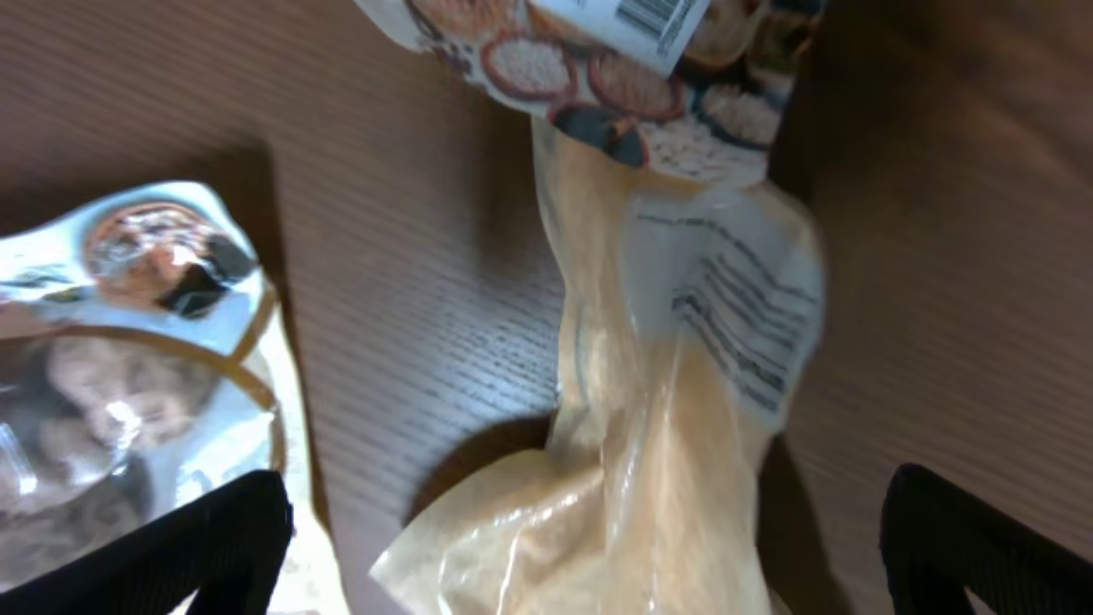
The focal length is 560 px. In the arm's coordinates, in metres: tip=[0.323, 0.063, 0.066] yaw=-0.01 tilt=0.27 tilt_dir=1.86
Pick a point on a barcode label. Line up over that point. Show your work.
Barcode label: pixel (646, 26)
Going straight down, the gripper lands at: (567, 375)
Offset right in the picture ~ 0.018 m
Offset up in the picture ~ 0.089 m
Picture right, in the arm's axes = (cos(yaw), sin(yaw)) = (cos(-0.01), sin(-0.01)) = (1.000, -0.010)
Picture up, in the arm's axes = (-sin(yaw), cos(yaw)) = (0.010, 1.000)
Move = offset right * picture right + offset up * picture up = 0.018 * (1.000, -0.010) + 0.089 * (0.010, 1.000) = (0.019, 0.089) m
Goal = tip + move = (0.323, 0.063) + (0.019, 0.089) = (0.342, 0.152) m
Distance to move = sqrt(0.019**2 + 0.089**2) = 0.091 m
Lined up to begin with (within 0.02 m)? 0.091 >= 0.02, so no
